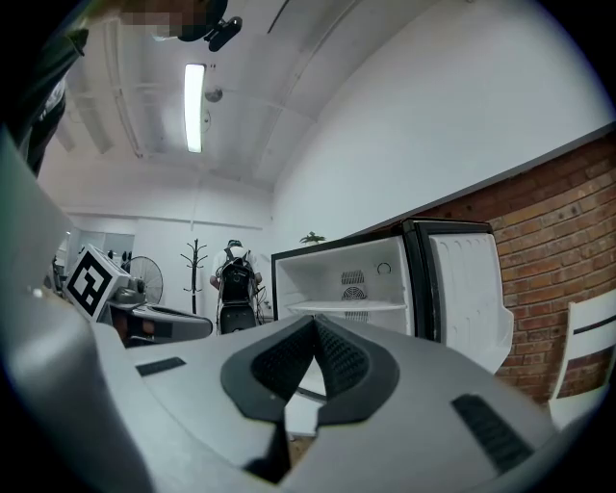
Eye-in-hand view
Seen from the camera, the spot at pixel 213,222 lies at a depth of 223.5 centimetres.
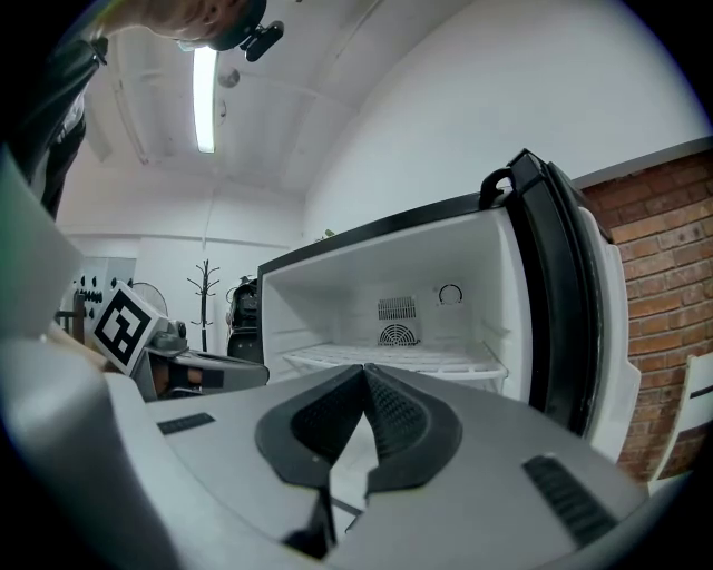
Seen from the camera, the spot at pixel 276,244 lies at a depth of 231.9 centimetres.
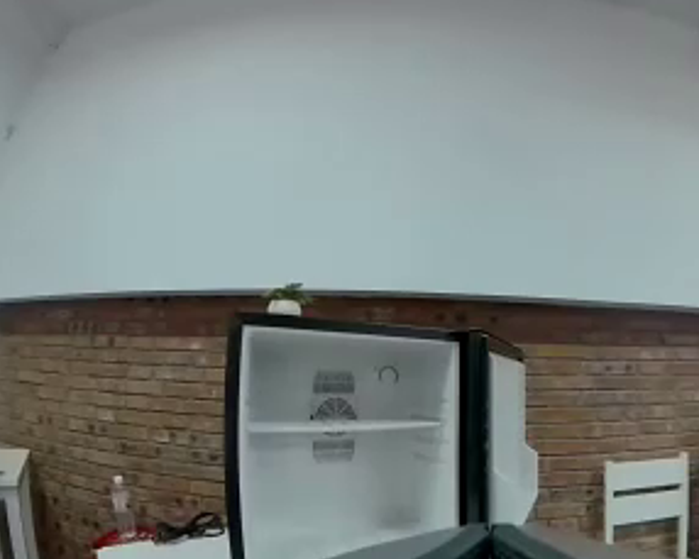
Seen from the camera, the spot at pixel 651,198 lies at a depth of 110.5 centimetres.
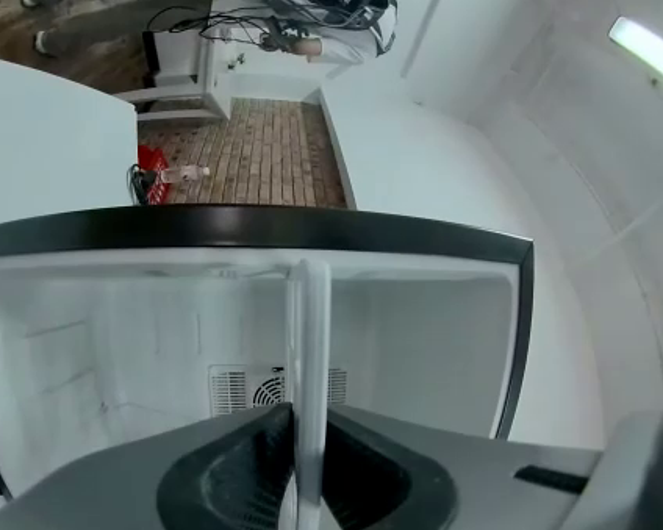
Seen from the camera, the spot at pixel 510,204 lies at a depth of 152.0 centimetres.
